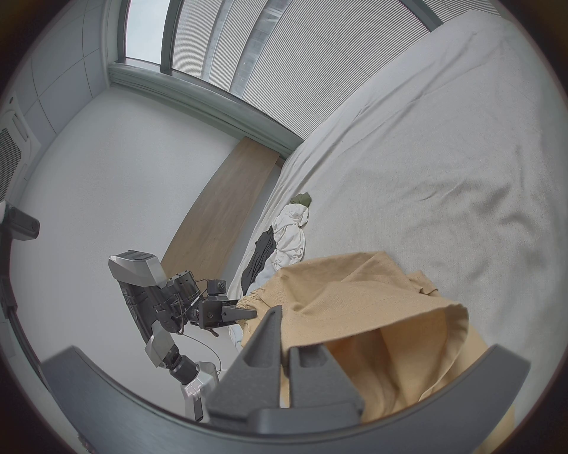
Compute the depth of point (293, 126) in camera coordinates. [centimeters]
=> 121.7
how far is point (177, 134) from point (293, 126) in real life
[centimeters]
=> 106.5
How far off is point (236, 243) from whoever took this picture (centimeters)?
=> 107.2
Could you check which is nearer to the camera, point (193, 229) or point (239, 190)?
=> point (193, 229)
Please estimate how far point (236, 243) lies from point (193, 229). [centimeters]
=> 31.6
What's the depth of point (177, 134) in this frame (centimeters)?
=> 108.3
